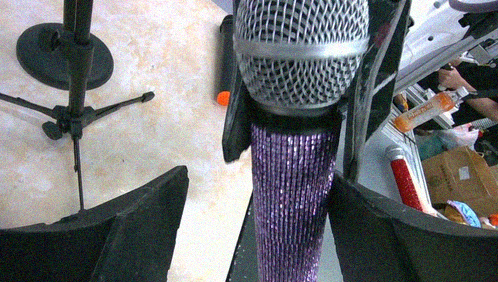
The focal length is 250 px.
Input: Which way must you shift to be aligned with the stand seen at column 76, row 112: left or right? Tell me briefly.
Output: Left, that's it.
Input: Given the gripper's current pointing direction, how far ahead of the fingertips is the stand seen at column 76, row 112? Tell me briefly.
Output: Roughly 122 mm ahead of the tips.
